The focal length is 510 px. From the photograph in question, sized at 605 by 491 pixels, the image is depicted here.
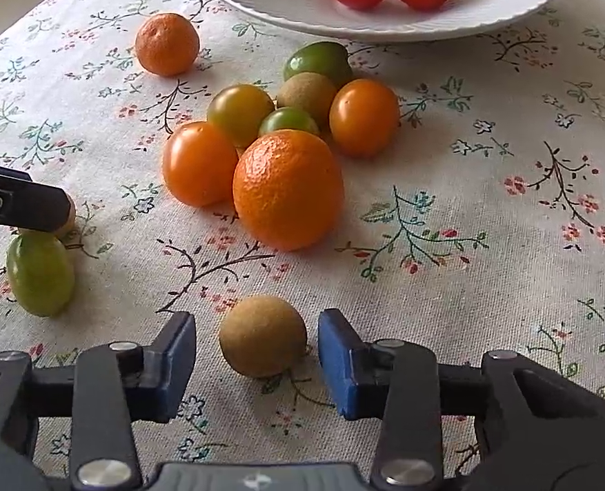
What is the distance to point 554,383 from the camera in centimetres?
8.0

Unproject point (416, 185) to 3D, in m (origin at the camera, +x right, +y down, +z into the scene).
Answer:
(0.046, -0.023, 0.202)

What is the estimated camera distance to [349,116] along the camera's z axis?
203mm

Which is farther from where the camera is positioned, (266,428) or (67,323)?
(67,323)

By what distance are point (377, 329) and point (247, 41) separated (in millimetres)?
191

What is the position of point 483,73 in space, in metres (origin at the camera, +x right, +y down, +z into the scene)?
(0.095, -0.086, 0.242)

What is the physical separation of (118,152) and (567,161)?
0.688ft

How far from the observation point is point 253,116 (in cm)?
21.2

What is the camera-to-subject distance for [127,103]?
26.0 centimetres

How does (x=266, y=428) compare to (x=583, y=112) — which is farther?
(x=583, y=112)

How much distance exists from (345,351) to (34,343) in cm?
13.0

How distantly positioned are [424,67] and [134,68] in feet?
0.548

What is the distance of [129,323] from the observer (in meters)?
0.177

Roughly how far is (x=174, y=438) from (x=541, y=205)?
0.530ft

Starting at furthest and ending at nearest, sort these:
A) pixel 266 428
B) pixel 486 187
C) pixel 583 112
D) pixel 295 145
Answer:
pixel 583 112, pixel 486 187, pixel 295 145, pixel 266 428

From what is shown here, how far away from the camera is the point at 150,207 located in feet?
0.693

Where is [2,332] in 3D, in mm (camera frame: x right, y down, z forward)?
(-117, 37, 176)

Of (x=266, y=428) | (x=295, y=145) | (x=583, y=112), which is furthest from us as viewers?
(x=583, y=112)

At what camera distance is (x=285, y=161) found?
0.169m

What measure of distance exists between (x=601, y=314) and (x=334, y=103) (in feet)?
0.445

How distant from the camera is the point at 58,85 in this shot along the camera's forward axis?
28.3 cm

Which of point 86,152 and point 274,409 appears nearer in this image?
point 274,409

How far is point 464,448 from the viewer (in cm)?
13.9
